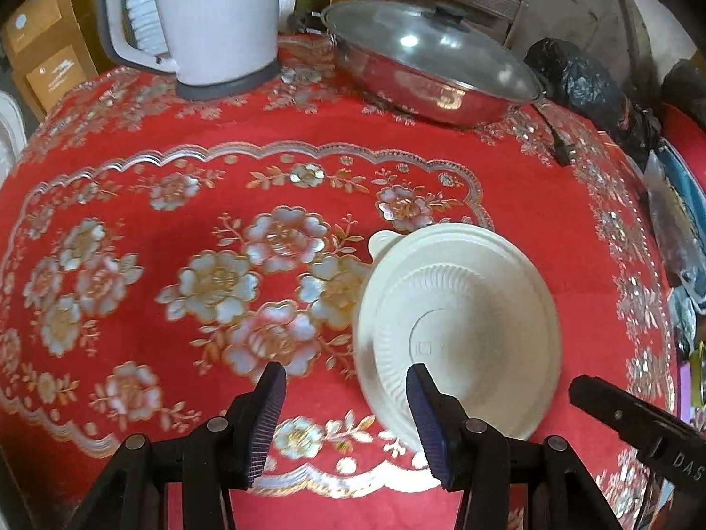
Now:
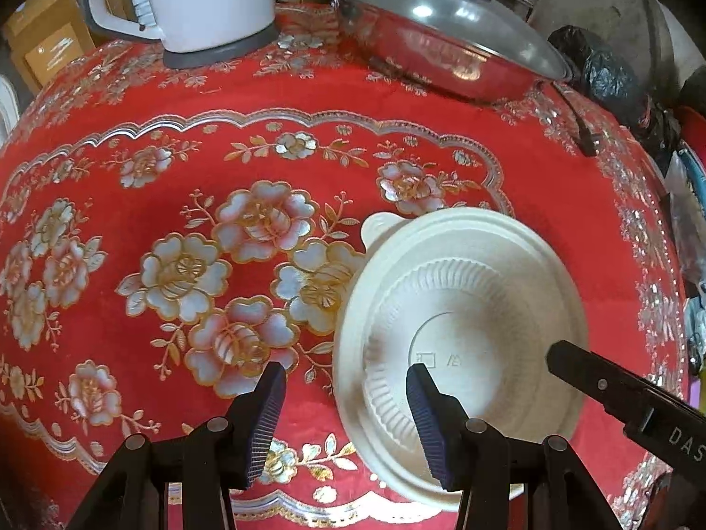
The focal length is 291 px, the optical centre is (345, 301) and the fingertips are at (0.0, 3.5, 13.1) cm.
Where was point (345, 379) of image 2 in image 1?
[360, 366]
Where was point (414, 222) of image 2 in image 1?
[408, 237]
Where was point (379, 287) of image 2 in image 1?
[382, 290]
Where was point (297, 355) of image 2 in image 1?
[319, 347]
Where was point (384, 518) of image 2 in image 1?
[398, 487]
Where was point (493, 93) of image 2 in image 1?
[473, 118]
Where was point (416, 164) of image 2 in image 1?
[407, 188]
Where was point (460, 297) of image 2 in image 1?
[449, 295]
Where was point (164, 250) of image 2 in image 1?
[200, 264]
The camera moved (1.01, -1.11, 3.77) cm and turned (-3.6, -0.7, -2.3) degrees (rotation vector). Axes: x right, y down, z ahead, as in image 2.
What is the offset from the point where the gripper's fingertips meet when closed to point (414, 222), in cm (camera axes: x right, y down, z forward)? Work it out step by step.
In image 1: (408, 237)
Lens distortion: small
With the camera's turn undone = (408, 237) rotated by (3.6, 0.7, 2.3) degrees = (416, 220)
Disparity in x = 416 - 414 = 2 px, too small to triangulate
Estimated depth ≈ 12.0 cm
Right of the camera ≈ 3.0 cm
Down from the camera ≈ -3.4 cm
From the fingertips = (right, down, depth) - fingertips = (3.0, -3.4, 12.0) - (0.0, 3.5, 13.1) = (3.0, -6.9, -1.1) cm
Between the fingers? no
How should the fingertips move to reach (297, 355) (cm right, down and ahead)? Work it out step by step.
In image 1: (319, 347)
Lens distortion: small
With the camera's turn undone = (319, 347) rotated by (3.6, 0.7, 2.3) degrees = (321, 327)
Disparity in y = 327 - 355 = -28 px
Pixels from centre = 327 - 301 = 26 px
Depth = (focal length * move down - pixels from centre * move ahead) / disparity = (291 * (-1.11) - 26 * 3.77) / (-28) = (-323.01 - 98.02) / (-28) = -421.03 / (-28) = 15.0 cm
Right of the camera = (x - centre x) * depth / focal length = (297 - 345) * 15.0 / 291 = -2.5 cm
Down from the camera = (y - centre y) * depth / focal length = (355 - 301) * 15.0 / 291 = 2.8 cm
From the fingertips = (right, down, depth) - fingertips = (-2.5, 2.8, 15.0) - (0.0, 3.5, 13.1) = (-2.5, -0.7, 1.9) cm
Between the fingers? no
